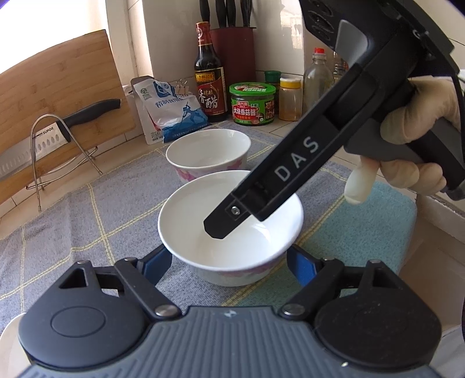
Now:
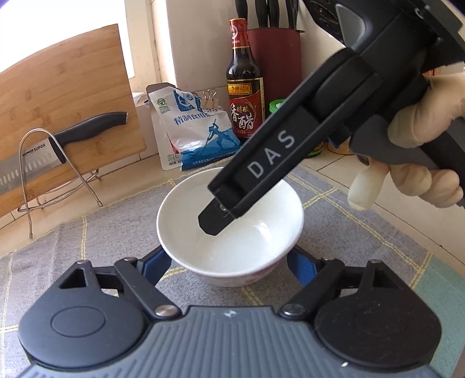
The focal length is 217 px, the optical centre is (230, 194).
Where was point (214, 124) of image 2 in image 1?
[186, 105]
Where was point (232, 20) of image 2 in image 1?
[198, 24]
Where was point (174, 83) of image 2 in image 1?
[152, 75]
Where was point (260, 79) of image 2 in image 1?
[221, 68]
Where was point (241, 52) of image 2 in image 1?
[206, 48]
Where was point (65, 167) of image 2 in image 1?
[71, 145]
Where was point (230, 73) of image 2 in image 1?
[197, 65]
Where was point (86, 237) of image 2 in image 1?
[94, 195]
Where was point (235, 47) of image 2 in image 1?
[201, 45]
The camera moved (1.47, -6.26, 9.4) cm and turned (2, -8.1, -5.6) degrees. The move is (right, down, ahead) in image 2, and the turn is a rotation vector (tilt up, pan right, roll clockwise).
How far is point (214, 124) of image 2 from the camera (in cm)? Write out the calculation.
Match in image 1: (186, 105)
Lens distortion: too large to triangulate
Depth by eye ≈ 35.5 cm
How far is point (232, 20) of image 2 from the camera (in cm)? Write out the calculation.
Match in image 1: (198, 24)
Lens distortion: too large to triangulate
Depth by eye ≈ 28.5 cm
